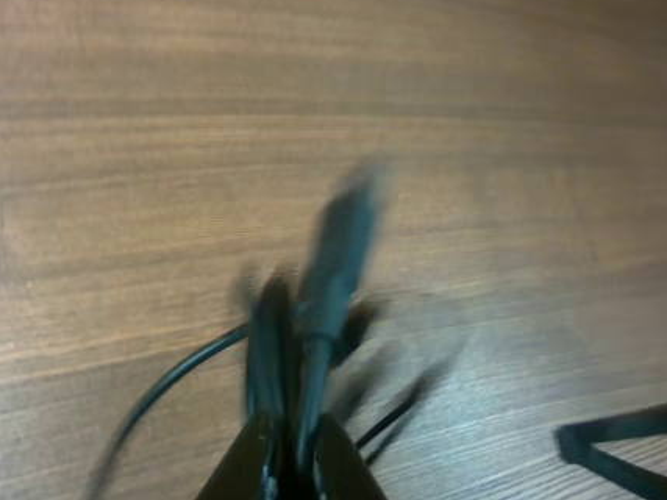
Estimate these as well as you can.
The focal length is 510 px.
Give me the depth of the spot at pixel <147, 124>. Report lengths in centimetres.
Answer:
Roughly 32.1 centimetres
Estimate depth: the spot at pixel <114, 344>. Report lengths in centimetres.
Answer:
Roughly 26.7 centimetres
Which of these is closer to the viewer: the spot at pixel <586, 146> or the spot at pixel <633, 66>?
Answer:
The spot at pixel <586, 146>
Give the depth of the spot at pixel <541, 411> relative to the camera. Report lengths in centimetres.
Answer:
Roughly 36.6 centimetres
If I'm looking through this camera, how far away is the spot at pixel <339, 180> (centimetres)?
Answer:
Roughly 36.7 centimetres
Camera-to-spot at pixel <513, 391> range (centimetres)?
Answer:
Roughly 36.3 centimetres
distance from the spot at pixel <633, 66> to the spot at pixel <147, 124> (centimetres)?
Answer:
Roughly 53.5 centimetres
